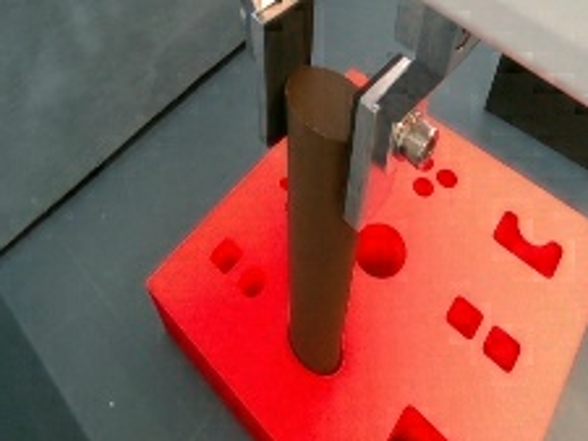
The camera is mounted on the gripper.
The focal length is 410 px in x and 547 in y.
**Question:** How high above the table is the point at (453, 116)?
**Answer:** ~0.000 meters

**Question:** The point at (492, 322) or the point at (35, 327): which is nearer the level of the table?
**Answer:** The point at (35, 327)

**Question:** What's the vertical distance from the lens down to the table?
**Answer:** ~0.273 meters

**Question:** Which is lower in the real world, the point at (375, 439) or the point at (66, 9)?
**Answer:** The point at (375, 439)

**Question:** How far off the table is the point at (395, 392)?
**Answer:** ~0.048 meters

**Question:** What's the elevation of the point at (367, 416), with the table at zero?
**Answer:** ~0.049 meters

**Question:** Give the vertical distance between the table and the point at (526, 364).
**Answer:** ~0.049 meters

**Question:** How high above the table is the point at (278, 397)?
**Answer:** ~0.048 meters

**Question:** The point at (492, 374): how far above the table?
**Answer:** ~0.048 meters

